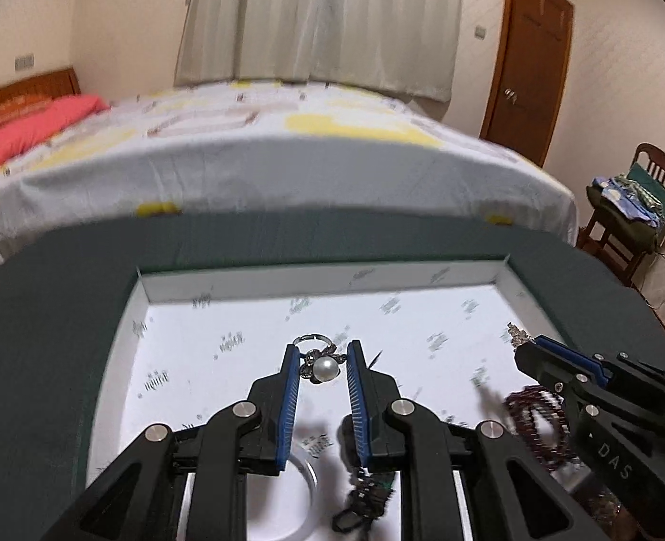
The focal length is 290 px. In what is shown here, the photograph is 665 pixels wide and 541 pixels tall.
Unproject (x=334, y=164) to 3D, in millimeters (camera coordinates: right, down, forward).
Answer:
(3, -148, 392)

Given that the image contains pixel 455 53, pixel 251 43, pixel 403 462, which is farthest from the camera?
pixel 455 53

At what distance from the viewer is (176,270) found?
195 millimetres

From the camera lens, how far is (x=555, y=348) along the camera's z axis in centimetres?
12.9

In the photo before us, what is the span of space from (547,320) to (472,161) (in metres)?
0.310

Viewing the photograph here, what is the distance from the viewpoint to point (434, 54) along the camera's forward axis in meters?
1.370

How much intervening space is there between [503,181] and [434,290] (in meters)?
0.329

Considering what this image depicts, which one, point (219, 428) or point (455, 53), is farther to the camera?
point (455, 53)

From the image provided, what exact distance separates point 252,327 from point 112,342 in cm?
10.0

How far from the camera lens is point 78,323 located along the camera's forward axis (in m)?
0.183

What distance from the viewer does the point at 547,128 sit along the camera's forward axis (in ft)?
5.791

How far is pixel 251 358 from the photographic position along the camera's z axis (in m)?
0.181

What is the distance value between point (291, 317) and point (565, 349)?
188 millimetres

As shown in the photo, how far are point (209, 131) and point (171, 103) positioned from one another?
67.2 centimetres

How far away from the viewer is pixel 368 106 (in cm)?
78.2

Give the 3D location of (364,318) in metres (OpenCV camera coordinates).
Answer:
(0.024, 0.036, 0.219)

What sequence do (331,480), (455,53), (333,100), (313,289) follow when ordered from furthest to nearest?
(455,53), (333,100), (313,289), (331,480)

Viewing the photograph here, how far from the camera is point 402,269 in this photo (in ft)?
0.774

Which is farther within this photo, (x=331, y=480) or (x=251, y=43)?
(x=251, y=43)

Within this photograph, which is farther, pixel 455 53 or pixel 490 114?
pixel 490 114

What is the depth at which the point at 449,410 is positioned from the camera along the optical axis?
16.3 centimetres

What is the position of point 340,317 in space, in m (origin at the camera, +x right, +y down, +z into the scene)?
(0.006, 0.035, 0.217)

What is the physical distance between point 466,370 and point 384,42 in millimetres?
1793
